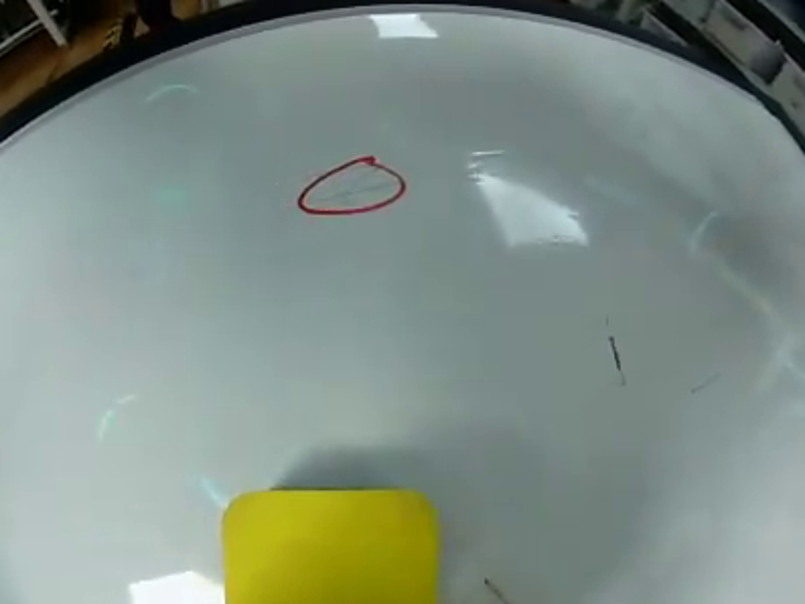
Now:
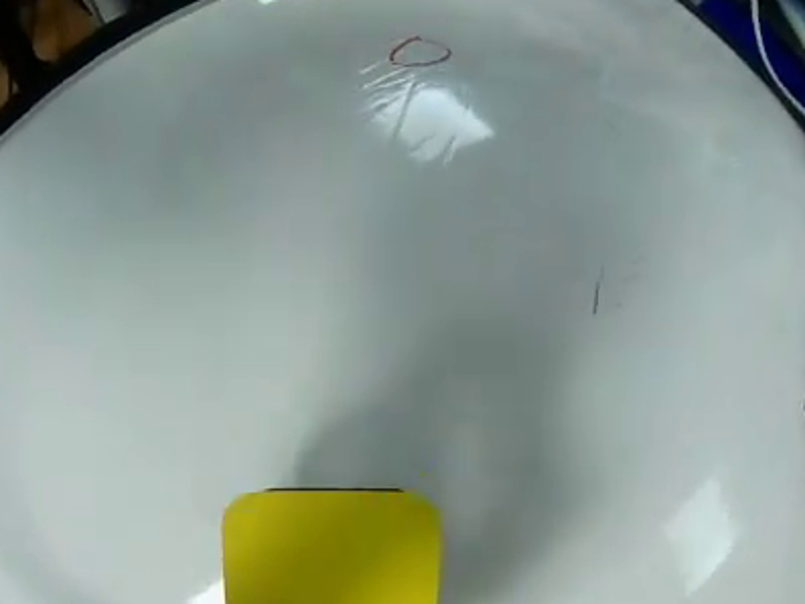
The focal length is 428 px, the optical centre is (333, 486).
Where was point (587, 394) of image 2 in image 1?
out of view
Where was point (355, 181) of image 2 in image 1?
[136, 424]
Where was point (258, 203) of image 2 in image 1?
[48, 417]
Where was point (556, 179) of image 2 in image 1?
[423, 479]
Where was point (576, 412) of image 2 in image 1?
out of view
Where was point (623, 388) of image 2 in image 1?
out of view
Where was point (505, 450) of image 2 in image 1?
out of view
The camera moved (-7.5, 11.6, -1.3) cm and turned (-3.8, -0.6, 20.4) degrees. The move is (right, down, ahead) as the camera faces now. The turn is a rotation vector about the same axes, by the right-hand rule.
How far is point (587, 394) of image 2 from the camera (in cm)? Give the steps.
In image 1: out of view, so can't triangulate
Depth by eye ≈ 14.0 cm
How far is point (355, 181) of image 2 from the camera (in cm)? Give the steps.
In image 1: (136, 424)
Lens distortion: too large to triangulate
Depth by eye ≈ 13.9 cm
